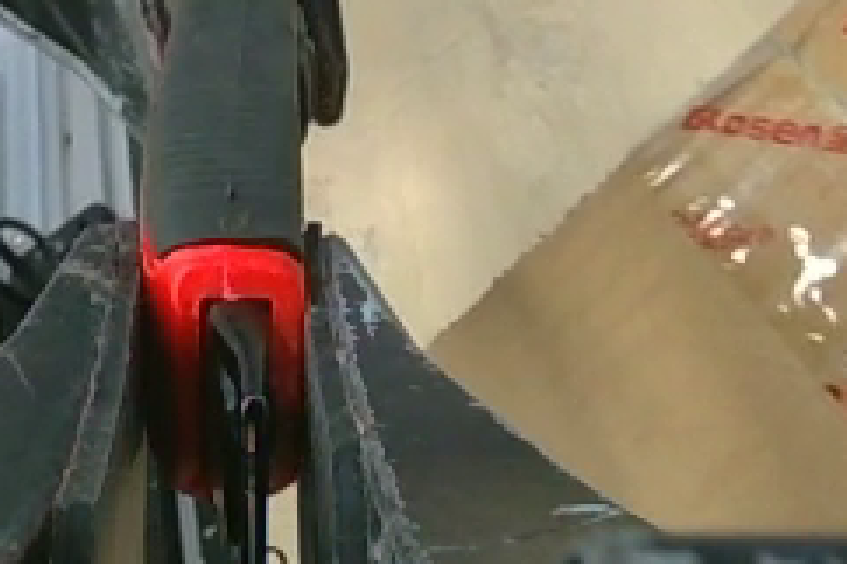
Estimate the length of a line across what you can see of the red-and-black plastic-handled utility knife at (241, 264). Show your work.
Physical size ≈ 1.5 cm
Opposite edges: (145, 264), (306, 264)
Size in pixels = 306 - 145 = 161 px
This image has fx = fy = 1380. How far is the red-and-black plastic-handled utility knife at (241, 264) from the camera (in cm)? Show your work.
Depth = focal length · physical size / size in pixels = 1380 · 1.5 / 161 = 12.9 cm
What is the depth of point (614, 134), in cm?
48.8
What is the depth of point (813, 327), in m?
0.197
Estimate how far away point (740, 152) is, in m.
0.219
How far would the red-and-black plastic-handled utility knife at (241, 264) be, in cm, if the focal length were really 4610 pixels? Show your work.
Depth = focal length · physical size / size in pixels = 4610 · 1.5 / 161 = 43.0 cm
